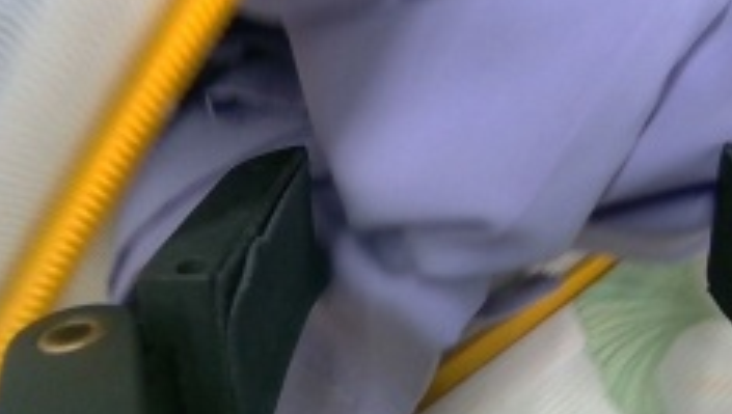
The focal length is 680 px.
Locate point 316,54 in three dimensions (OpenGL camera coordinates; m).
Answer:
(-0.006, 0.019, -0.083)

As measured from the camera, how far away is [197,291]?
0.067m

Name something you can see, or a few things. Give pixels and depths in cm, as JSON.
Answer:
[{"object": "purple cloth", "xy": [521, 88], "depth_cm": 7.6}]

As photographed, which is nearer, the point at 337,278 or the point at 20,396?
the point at 20,396

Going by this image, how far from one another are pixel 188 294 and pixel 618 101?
52 mm

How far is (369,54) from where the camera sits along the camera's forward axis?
80 millimetres

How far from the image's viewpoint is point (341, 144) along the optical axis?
82 mm

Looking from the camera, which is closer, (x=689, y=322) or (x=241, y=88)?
(x=241, y=88)

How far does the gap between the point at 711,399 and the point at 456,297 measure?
0.094m

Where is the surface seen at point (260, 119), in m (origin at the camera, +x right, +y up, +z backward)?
(-0.015, 0.012, -0.097)

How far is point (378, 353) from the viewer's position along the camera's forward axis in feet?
0.318

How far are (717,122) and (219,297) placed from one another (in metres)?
0.065

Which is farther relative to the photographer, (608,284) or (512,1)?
(608,284)

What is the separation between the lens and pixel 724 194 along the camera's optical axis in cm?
8.6

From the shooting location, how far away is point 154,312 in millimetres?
69

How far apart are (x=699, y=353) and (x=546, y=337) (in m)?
0.036

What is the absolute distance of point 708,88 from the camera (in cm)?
8.3

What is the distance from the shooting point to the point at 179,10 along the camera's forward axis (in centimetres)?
6.9
